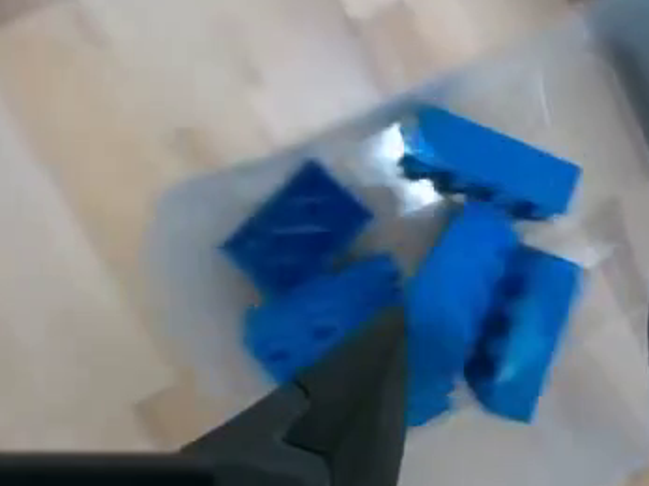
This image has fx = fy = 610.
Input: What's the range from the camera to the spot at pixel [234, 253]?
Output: 22.8 cm
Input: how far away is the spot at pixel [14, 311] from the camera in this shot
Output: 25.5 cm
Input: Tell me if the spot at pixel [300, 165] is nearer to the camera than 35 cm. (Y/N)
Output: Y
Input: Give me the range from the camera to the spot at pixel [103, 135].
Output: 24.8 cm
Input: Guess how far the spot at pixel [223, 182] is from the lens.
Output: 24.7 cm
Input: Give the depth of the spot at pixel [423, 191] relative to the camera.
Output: 24.4 cm
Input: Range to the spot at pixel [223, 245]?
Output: 24.9 cm
